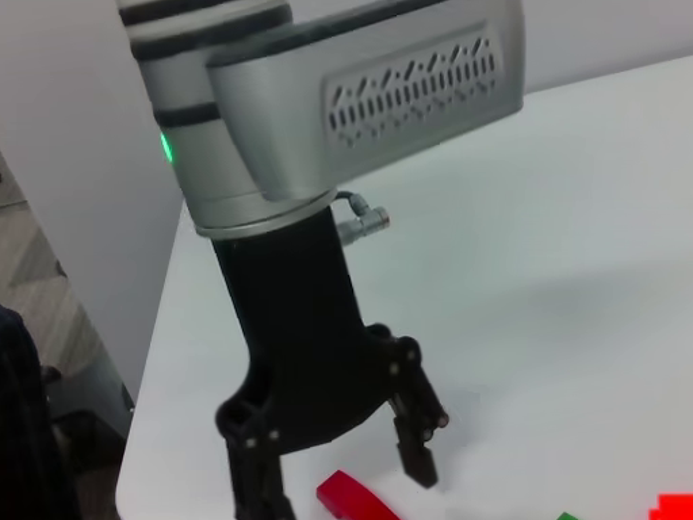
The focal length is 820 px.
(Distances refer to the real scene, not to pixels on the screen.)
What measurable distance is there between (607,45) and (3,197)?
245.6cm

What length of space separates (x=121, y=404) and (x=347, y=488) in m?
1.243

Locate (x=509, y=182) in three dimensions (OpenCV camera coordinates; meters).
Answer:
(0.123, -0.059, 0.616)

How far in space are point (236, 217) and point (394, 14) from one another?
8.8cm

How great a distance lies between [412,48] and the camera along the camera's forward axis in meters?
0.267

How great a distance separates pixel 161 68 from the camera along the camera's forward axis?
0.273m

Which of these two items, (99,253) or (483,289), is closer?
(483,289)

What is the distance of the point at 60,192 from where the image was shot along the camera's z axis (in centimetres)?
81.9

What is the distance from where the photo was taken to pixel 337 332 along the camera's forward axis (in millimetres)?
318

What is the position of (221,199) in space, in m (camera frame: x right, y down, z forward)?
(-0.044, -0.021, 0.288)

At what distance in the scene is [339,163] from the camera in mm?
270

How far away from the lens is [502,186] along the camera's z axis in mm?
612

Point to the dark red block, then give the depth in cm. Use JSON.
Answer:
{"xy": [360, 512], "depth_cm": 37.9}

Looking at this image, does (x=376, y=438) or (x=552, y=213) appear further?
(x=552, y=213)

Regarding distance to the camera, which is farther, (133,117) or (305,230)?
(133,117)

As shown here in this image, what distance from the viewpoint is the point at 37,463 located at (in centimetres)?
127.2

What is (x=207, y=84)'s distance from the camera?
0.893 ft

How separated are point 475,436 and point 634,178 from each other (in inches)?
10.28
